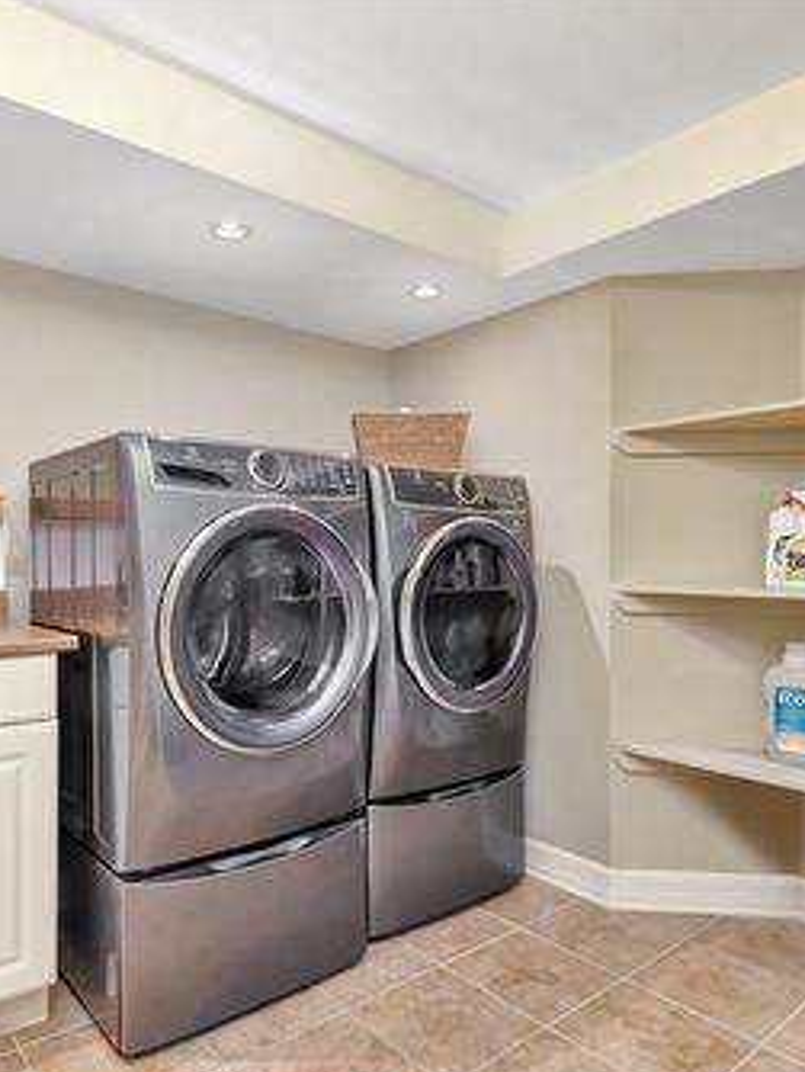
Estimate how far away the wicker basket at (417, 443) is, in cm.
236.3
